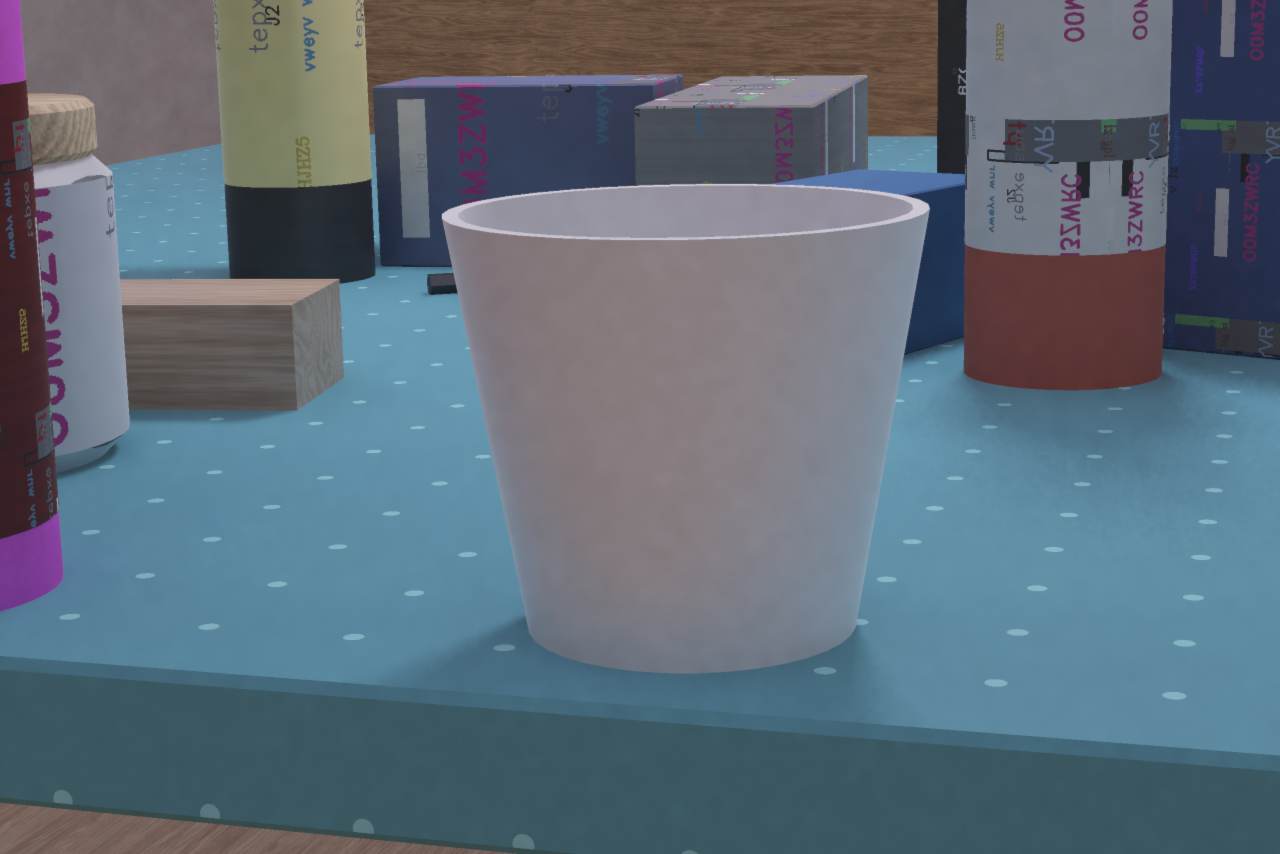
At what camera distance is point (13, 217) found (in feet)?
1.49

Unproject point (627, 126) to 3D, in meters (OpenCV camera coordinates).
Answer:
(-0.005, -0.123, 0.922)

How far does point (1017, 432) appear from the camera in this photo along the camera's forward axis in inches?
23.88

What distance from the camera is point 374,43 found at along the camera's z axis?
4859 mm

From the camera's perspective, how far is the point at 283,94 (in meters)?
0.89

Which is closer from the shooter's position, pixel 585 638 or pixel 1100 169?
pixel 585 638

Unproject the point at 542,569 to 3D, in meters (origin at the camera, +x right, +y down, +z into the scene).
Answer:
(-0.018, 0.027, 0.418)

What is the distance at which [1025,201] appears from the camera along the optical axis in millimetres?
655

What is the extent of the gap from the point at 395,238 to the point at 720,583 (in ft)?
1.87

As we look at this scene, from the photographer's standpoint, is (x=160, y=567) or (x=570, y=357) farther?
(x=160, y=567)

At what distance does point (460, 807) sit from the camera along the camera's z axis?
40.5 centimetres

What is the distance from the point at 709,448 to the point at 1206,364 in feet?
1.14

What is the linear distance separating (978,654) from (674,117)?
475mm

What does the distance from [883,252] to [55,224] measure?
25.5 cm

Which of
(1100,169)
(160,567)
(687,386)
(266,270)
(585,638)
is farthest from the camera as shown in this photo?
(266,270)

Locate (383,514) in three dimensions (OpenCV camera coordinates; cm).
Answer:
(-6.1, 2.1, 53.2)

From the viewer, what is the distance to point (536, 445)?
406 mm

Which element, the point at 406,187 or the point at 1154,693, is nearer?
the point at 1154,693

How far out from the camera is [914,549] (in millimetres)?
491

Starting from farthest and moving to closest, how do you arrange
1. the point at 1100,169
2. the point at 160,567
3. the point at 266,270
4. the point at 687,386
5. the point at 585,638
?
the point at 266,270
the point at 1100,169
the point at 160,567
the point at 585,638
the point at 687,386

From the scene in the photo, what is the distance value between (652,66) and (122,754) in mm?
4017

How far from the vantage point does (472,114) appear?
0.93 metres

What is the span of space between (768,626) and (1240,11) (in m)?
0.36
